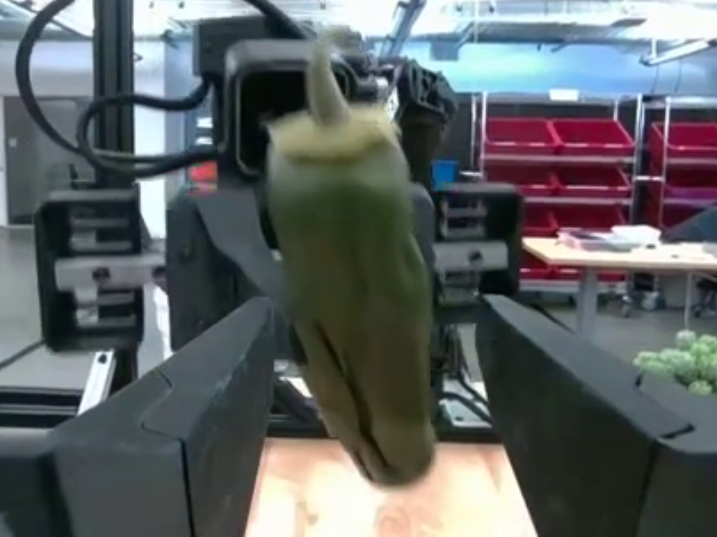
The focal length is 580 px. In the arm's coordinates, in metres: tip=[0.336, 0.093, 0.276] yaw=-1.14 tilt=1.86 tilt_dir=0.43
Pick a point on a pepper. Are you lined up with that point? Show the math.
Pepper: at (353, 306)
Going straight down, the gripper lands at: (374, 317)
Offset right in the picture ≈ -0.004 m
Offset up in the picture ≈ 0.005 m
Picture right, in the arm's axes = (cos(yaw), sin(yaw)) = (cos(-1.14), sin(-1.14)) = (0.418, -0.909)
Picture up, in the arm's axes = (-sin(yaw), cos(yaw)) = (0.909, 0.418)
Move = offset right * picture right + offset up * picture up = -0.004 * (0.418, -0.909) + 0.005 * (0.909, 0.418) = (0.003, 0.006) m
Goal = tip + move = (0.336, 0.093) + (0.003, 0.006) = (0.339, 0.099) m
Length of the move = sqrt(0.003^2 + 0.006^2) = 0.007 m
Lined up (within 0.02 m)? 0.007 < 0.02, so yes
